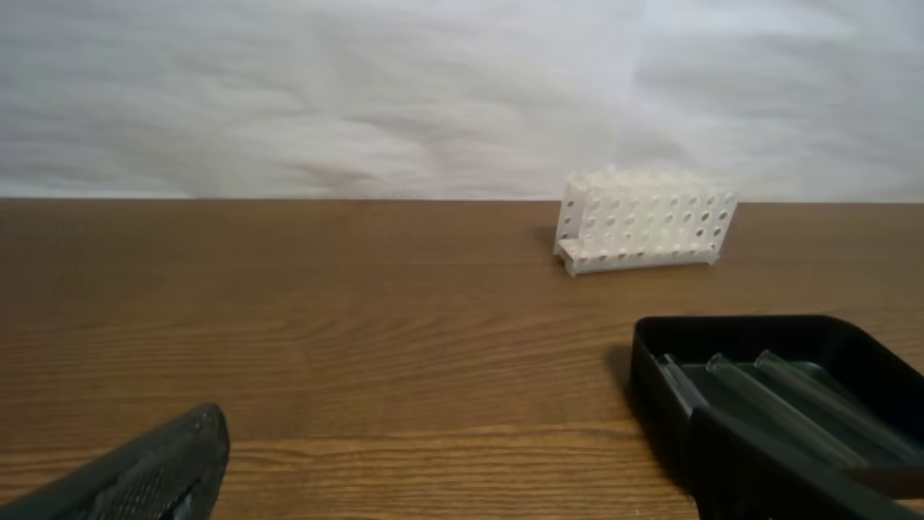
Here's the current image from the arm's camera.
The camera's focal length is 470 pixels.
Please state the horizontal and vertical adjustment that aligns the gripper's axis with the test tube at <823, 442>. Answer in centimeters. right: 24.3 and down: 17.1
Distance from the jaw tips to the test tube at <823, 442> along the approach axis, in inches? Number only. 6.3
